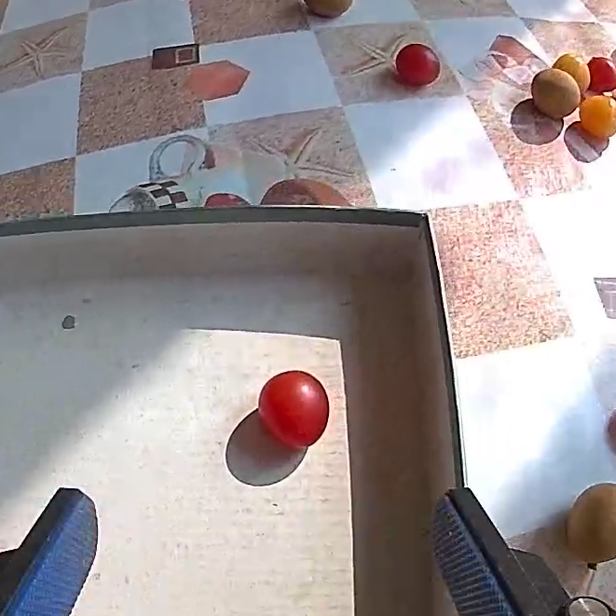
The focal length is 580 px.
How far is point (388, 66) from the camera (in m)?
0.266
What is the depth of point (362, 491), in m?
0.183
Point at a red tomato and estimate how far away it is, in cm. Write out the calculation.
Location: (292, 400)
Opposite edges: (293, 371), (293, 447)
Span in pixels = 447 - 371 = 76 px
Actual span ≈ 2.4 cm
Distance = focal length * actual span / span in pixels = 580 * 2.4 / 76 = 18.3 cm
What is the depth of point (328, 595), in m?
0.170
